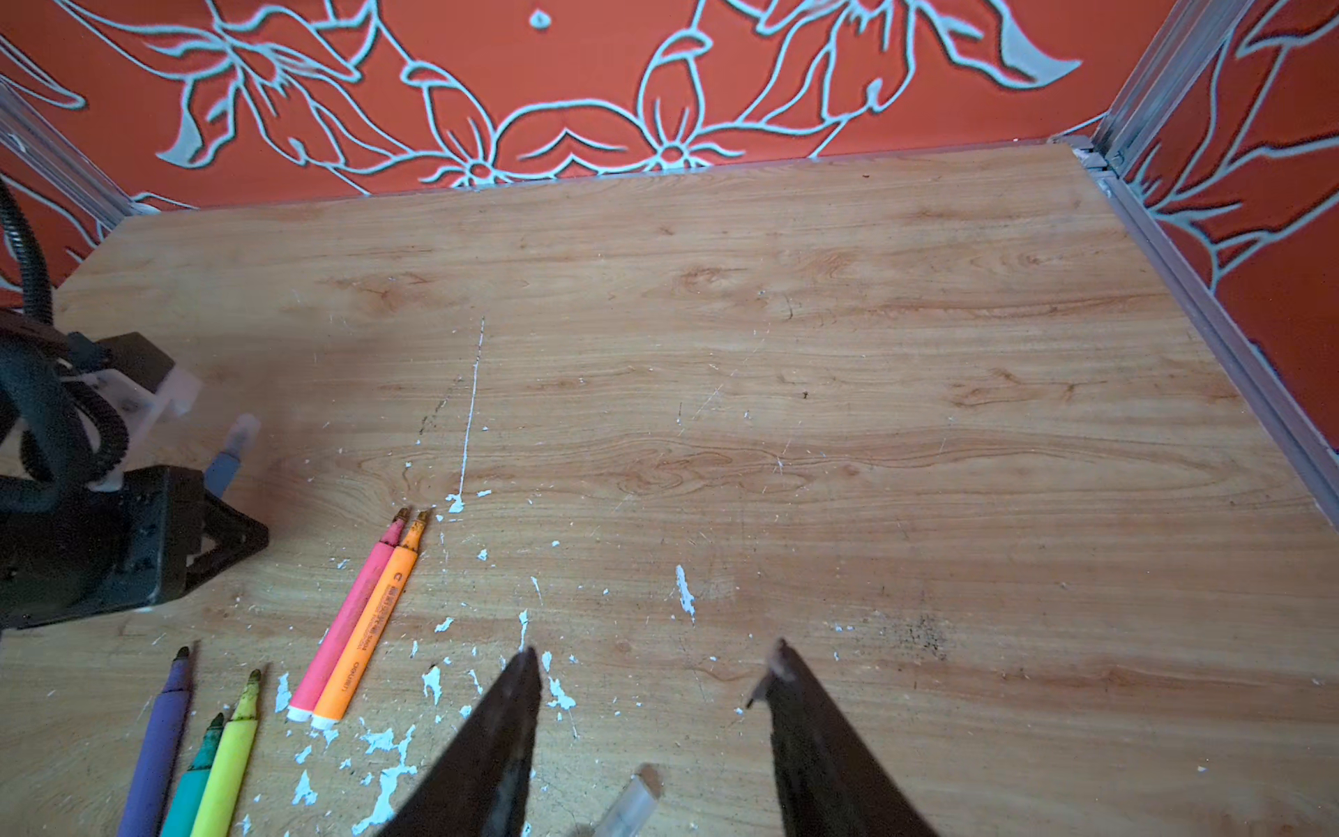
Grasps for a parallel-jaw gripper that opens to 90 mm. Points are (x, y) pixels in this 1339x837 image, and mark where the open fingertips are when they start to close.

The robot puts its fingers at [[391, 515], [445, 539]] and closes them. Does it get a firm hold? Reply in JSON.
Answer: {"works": false, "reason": "off_balance"}

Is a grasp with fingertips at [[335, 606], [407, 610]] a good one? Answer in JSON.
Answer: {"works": true}

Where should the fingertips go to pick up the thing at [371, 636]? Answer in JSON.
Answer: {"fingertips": [[342, 595], [407, 614]]}

